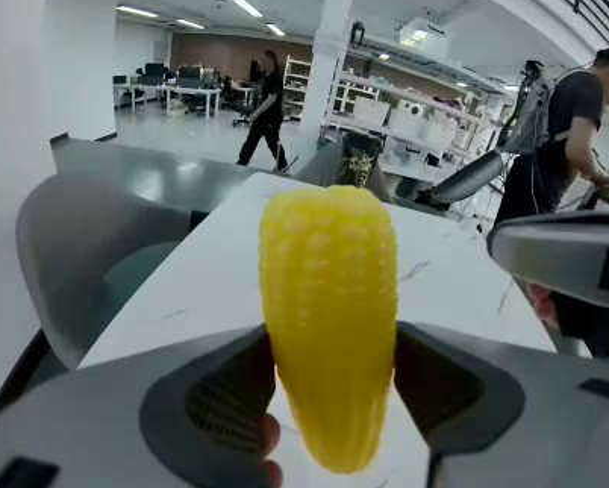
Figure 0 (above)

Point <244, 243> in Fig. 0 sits 399 millimeters from the camera.
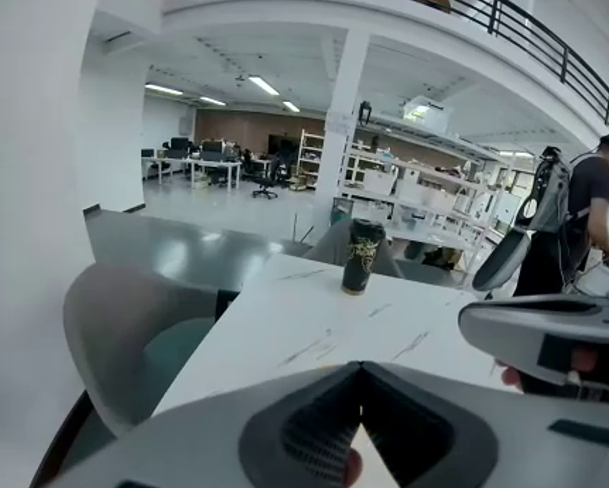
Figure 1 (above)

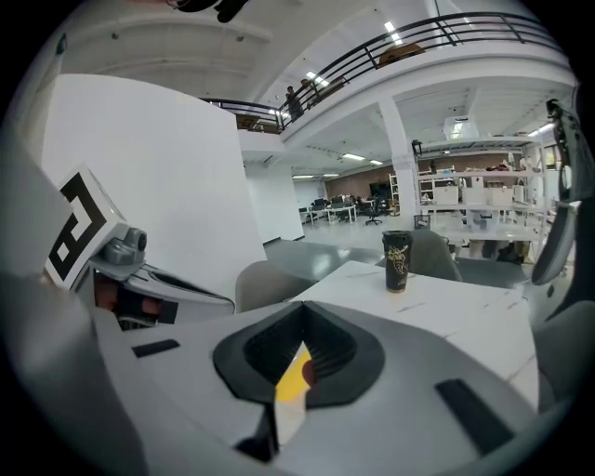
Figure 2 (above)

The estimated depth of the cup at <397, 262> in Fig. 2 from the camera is 348 millimeters.
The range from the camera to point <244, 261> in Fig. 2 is 1129 millimeters.
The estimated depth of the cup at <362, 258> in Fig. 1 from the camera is 480 millimeters.
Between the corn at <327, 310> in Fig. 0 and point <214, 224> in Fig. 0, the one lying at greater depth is point <214, 224> in Fig. 0.
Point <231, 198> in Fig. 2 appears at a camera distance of 1062 millimeters.
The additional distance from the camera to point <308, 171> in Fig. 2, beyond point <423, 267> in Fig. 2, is 4722 millimeters.
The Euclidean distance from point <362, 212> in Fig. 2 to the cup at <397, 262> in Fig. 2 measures 5905 millimeters.
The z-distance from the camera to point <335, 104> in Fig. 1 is 1862 millimeters.
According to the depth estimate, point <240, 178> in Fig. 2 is 1121 millimeters from the camera.
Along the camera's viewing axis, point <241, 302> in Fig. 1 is 476 millimeters out.
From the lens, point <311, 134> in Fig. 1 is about 5325 millimeters away.
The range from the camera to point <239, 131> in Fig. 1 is 5729 millimeters.
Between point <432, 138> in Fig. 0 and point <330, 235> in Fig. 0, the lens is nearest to point <330, 235> in Fig. 0.
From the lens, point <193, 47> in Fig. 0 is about 4463 millimeters away.
